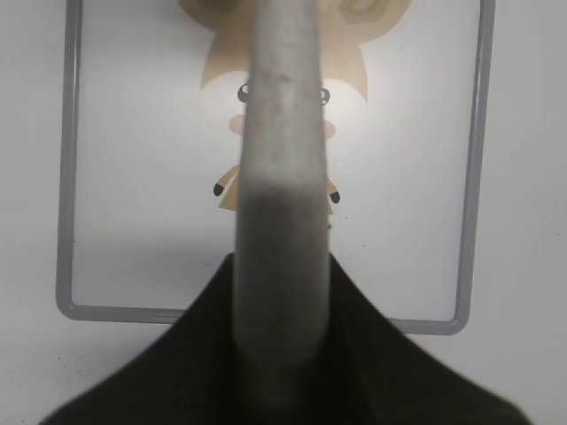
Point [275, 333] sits 8 centimeters from the camera.
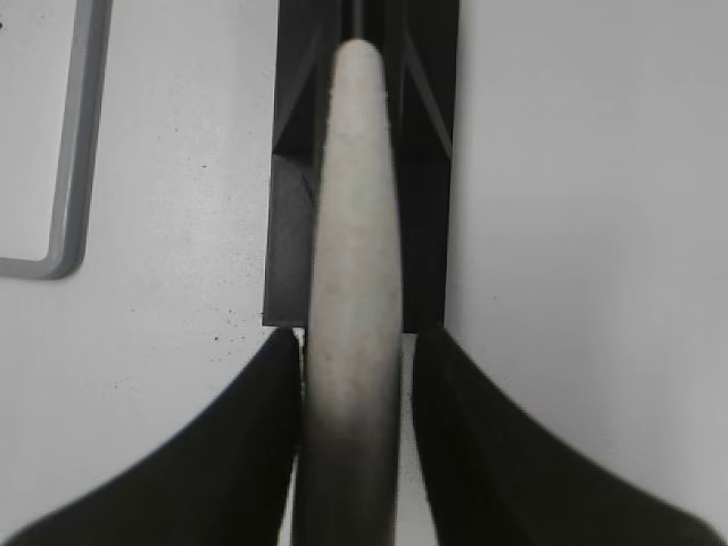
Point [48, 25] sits 24 centimeters from the camera.
